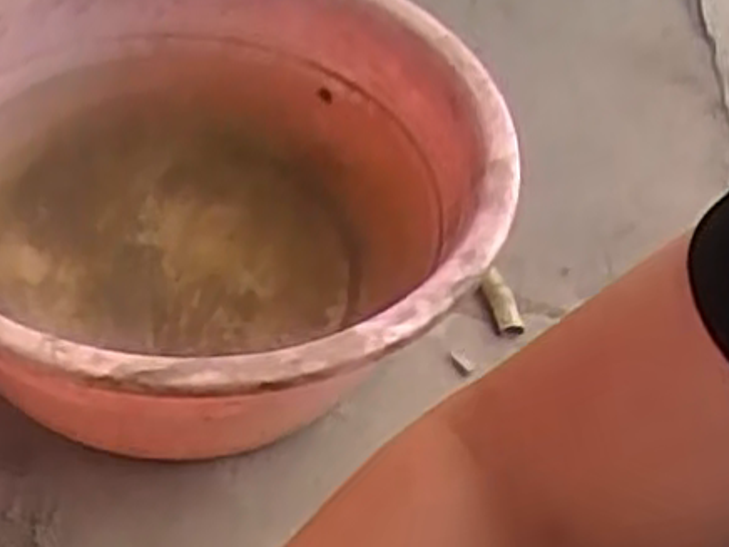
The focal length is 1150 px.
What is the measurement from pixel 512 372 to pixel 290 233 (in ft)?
1.905

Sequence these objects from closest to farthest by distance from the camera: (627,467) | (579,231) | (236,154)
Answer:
(627,467), (236,154), (579,231)

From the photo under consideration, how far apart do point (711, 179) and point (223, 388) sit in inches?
27.46

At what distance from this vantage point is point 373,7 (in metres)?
0.948

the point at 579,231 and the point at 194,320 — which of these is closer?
the point at 194,320

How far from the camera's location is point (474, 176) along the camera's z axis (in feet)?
2.735

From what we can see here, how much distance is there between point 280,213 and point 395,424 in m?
0.197

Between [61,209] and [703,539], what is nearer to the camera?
[703,539]

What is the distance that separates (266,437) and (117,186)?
250 millimetres

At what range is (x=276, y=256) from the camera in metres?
0.914

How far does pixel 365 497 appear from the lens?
362mm

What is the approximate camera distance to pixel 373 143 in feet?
3.150

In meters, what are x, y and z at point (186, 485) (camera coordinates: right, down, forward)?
(-0.127, 0.153, 0.814)

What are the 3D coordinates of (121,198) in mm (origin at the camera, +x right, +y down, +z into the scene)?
(-196, -62, 918)

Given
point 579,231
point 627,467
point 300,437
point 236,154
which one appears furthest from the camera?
point 579,231

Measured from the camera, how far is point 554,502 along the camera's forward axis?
13.40 inches

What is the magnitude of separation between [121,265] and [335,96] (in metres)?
0.240

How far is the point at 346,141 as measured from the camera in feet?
3.176

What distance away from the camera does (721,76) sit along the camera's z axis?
125.1 cm

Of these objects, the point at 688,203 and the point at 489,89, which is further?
the point at 688,203

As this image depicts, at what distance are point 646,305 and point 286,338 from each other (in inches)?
22.10

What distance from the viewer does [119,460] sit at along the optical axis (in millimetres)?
801

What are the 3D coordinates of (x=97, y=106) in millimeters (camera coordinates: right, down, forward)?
(-211, -133, 902)
